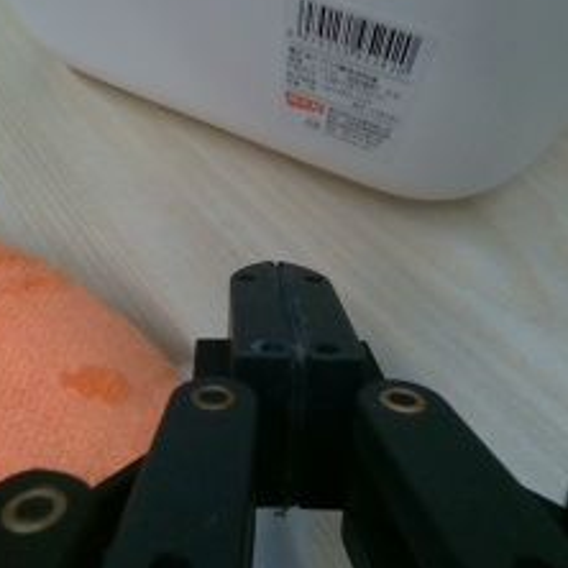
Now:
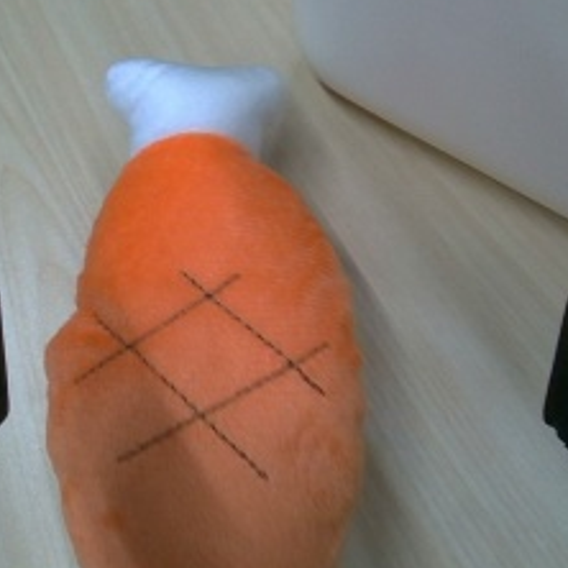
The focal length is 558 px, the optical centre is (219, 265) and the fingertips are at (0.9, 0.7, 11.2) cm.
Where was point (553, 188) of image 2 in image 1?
[270, 128]
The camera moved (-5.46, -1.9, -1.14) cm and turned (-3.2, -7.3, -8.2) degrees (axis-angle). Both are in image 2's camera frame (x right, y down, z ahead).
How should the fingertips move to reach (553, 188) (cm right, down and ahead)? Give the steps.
In image 1: (270, 128)
Lens distortion: small
Corrected for the turn = (270, 128) rotated by (3.2, 7.3, 8.2) degrees = (366, 105)
Disparity in x = 366 − 553 = -187 px
Pixels from centre = 366 − 219 = 147 px
Depth = (focal length × move right − pixels from centre × move ahead) / disparity = (558 × (-5.46) − 147 × (-1.14)) / (-187) = (-3046.68 − (-167.58)) / (-187) = -2879.1 / (-187) = 15.4 cm
Right of the camera = (x − centre x) × depth / focal length = (553 − 219) × 15.4 / 558 = 9.2 cm
Down from the camera = (y − centre y) × depth / focal length = (188 − 265) × 15.4 / 558 = -2.1 cm
Offset = (right, down, depth) − fingertips = (9.2, -2.1, 15.4) − (0.9, 0.7, 11.2) = (8.3, -2.8, 4.2) cm
Would the fingertips close on that exact spot? no
